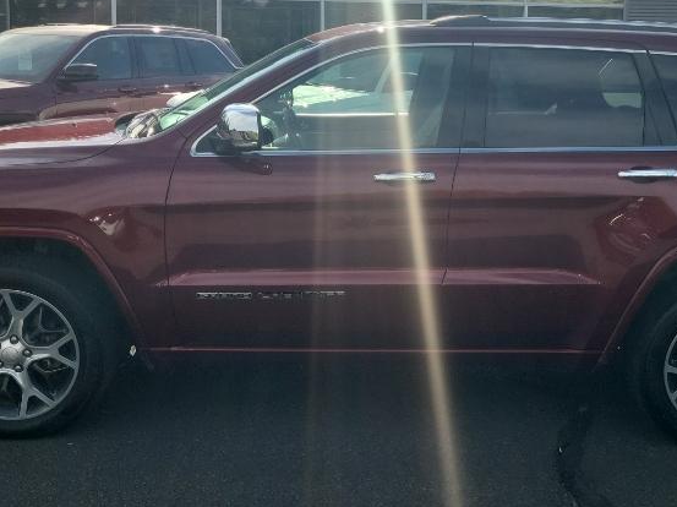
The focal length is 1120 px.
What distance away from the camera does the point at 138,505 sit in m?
4.14

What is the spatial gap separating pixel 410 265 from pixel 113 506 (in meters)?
1.49

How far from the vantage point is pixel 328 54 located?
188 inches

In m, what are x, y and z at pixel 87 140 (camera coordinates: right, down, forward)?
(-1.08, -0.49, 4.89)

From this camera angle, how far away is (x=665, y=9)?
82.6ft

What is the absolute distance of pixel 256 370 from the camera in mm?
5845

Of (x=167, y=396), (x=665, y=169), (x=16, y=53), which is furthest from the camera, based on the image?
(x=16, y=53)

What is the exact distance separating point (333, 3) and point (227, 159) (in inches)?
799

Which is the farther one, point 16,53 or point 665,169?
point 16,53

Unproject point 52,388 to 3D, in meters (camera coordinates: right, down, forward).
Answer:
(-1.20, 0.57, 4.78)

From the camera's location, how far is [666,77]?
15.5 feet

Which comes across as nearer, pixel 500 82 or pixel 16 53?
pixel 500 82

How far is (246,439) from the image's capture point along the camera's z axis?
4.81 metres

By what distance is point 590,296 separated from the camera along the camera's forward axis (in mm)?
4589

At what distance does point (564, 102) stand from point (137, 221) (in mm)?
1855

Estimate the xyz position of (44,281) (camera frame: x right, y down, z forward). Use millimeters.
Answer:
(-1191, 111, 4614)

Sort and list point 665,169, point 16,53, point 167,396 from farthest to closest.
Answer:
point 16,53 → point 167,396 → point 665,169

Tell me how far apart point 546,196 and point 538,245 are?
20cm

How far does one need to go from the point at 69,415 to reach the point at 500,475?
1.80 m

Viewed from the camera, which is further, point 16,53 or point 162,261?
point 16,53

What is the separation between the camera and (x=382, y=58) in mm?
4761

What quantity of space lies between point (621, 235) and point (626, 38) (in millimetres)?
883

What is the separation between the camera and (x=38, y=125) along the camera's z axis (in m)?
5.43
